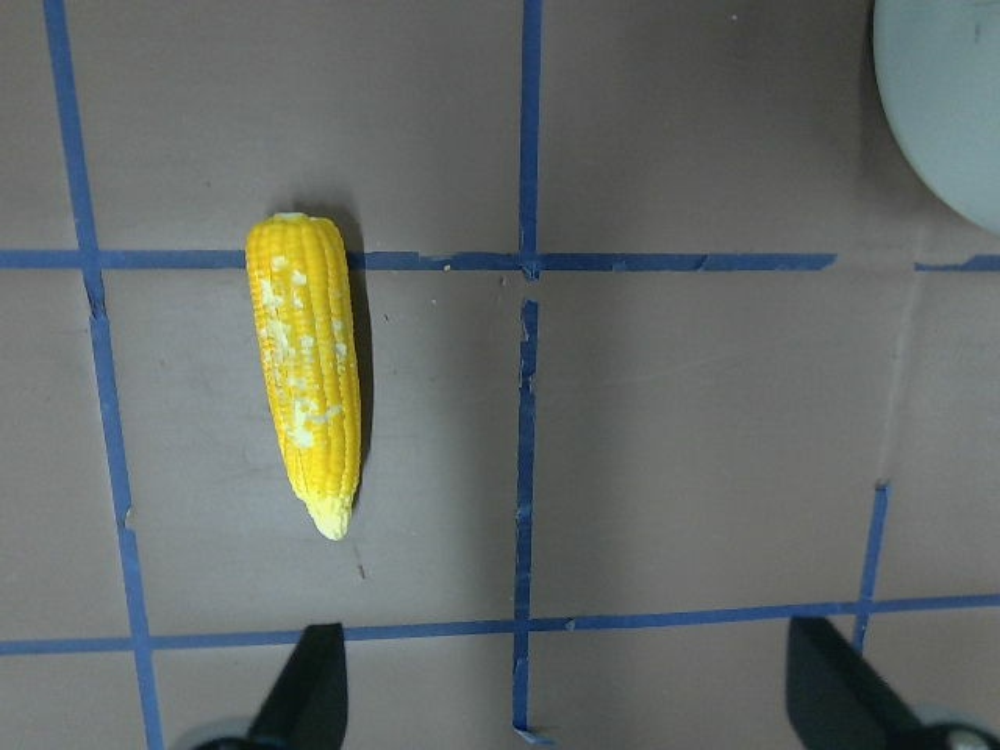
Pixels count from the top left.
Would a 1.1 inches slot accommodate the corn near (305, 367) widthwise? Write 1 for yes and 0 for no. 0
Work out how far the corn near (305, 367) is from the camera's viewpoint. about 37.3 centimetres
